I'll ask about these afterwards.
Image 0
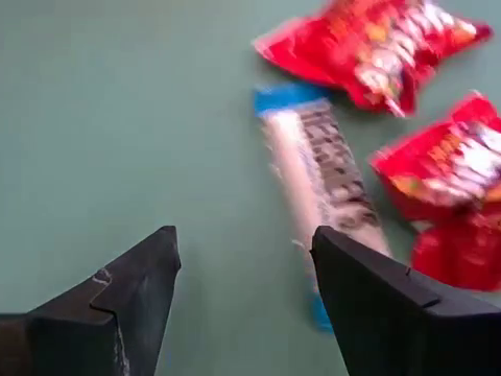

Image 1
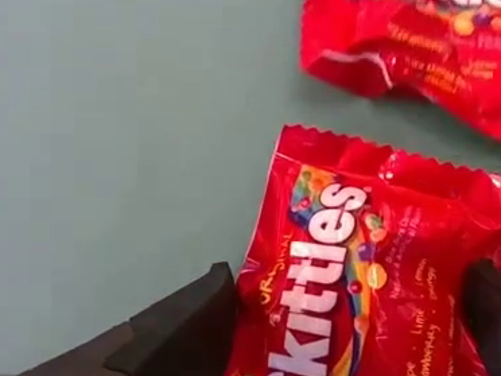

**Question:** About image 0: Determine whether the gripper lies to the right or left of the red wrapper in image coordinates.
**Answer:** Left

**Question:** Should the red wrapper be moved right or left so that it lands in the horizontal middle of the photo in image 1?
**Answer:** Left

